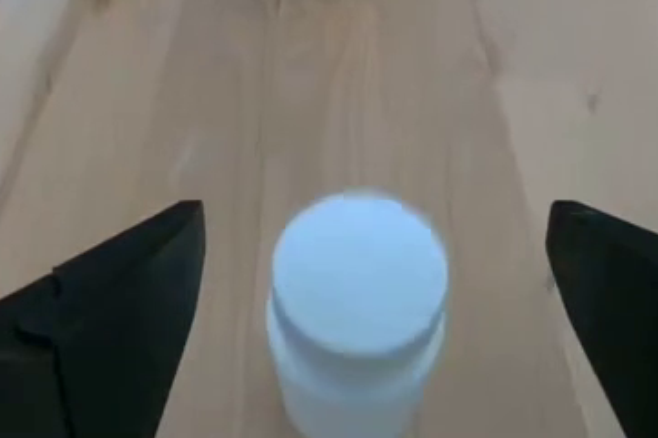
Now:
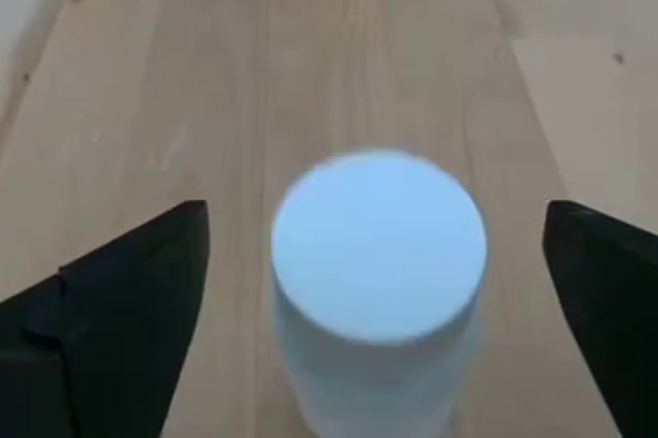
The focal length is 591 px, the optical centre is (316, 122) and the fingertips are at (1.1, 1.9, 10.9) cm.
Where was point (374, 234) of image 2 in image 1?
[357, 263]
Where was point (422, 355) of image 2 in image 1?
[392, 367]
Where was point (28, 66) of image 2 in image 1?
[50, 74]
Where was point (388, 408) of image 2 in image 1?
[361, 406]
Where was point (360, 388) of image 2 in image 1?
[340, 388]
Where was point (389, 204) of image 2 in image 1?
[371, 239]
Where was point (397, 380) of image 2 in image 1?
[370, 389]
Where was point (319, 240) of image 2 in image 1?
[313, 263]
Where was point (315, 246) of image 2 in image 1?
[310, 268]
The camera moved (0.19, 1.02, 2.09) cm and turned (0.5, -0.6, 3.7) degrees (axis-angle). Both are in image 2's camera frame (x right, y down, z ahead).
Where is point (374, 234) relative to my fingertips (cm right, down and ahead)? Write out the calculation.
In image 1: (357, 263)
Lens distortion: small
Corrected for the turn = (357, 263) rotated by (-0.5, 0.6, -3.7) degrees = (373, 265)
Disparity in y = 265 - 234 = 31 px
Pixels from centre = 265 - 122 = 143 px
Depth = (focal length * move down - pixels from centre * move ahead) / disparity = (591 * 1.02 - 143 * 2.09) / 31 = (602.82 - 298.87) / 31 = 303.95 / 31 = 9.8 cm
Right of the camera = (x - centre x) * depth / focal length = (374 - 316) * 9.8 / 591 = 1.0 cm
Down from the camera = (y - centre y) * depth / focal length = (234 - 122) * 9.8 / 591 = 1.9 cm
Offset = (right, down, depth) - fingertips = (1.0, 1.9, 9.8) - (1.1, 1.9, 10.9) = (-0.1, 0.0, -1.1) cm
Between the fingers? yes
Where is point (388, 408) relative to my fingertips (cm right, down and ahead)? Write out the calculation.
In image 1: (361, 406)
Lens distortion: small
Corrected for the turn = (361, 406) rotated by (-0.5, 0.6, -3.7) degrees = (386, 409)
Disparity in x = 386 - 388 = -2 px, too small to triangulate
Depth by eye ~ 10.2 cm
Right of the camera = (x - centre x) * depth / focal length = (388 - 316) * 10.2 / 591 = 1.2 cm
Down from the camera = (y - centre y) * depth / focal length = (408 - 122) * 10.2 / 591 = 4.9 cm
Offset = (right, down, depth) - fingertips = (1.2, 4.9, 10.2) - (1.1, 1.9, 10.9) = (0.1, 3.0, -0.7) cm
Between the fingers? no
